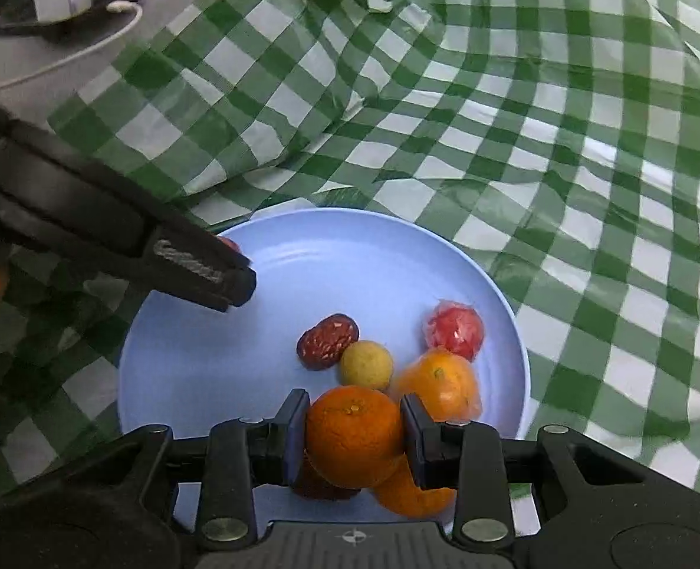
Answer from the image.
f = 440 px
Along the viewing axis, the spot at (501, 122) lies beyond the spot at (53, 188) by 31.5 cm.
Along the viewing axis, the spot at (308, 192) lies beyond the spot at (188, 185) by 6.9 cm.
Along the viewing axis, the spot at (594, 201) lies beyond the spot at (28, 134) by 24.2 cm.
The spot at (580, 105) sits 37.9 cm from the camera.
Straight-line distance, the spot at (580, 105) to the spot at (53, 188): 45.5 cm.
